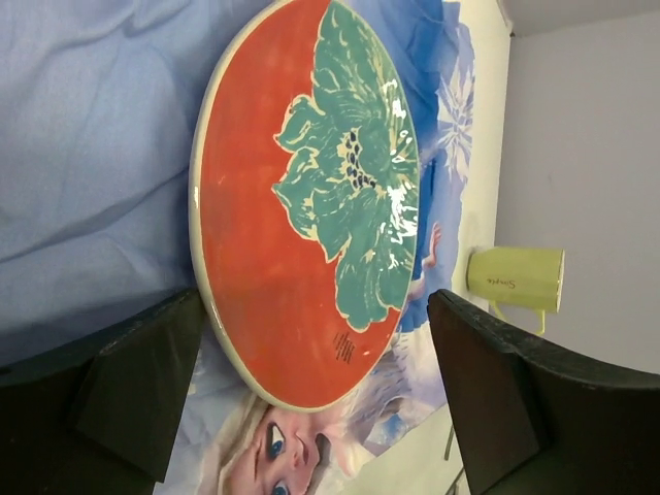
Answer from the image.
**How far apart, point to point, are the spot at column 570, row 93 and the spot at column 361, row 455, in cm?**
68.7 cm

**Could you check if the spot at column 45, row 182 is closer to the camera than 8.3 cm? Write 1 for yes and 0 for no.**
0

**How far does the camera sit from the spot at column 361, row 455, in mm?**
285 mm

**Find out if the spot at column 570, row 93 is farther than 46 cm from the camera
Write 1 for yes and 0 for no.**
1

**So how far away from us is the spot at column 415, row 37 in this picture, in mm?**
324 mm

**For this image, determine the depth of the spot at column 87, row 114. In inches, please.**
4.8 in

